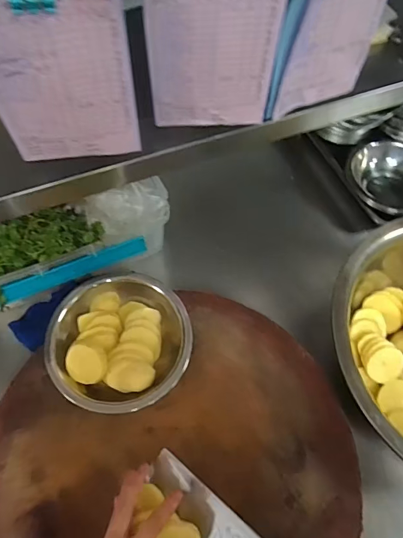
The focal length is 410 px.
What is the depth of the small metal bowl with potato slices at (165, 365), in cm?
58.1
